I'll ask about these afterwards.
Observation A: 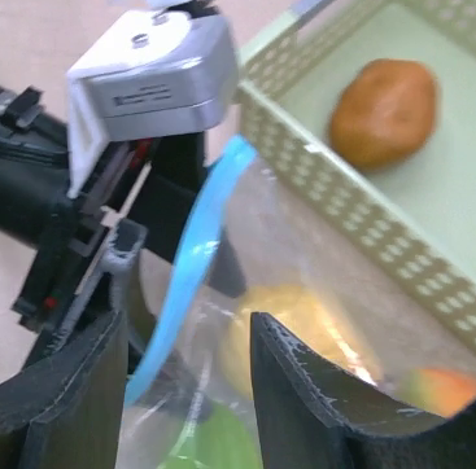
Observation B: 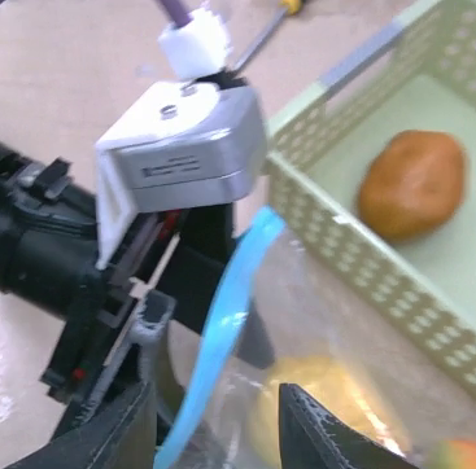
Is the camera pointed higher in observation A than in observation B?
no
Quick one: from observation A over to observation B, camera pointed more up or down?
up
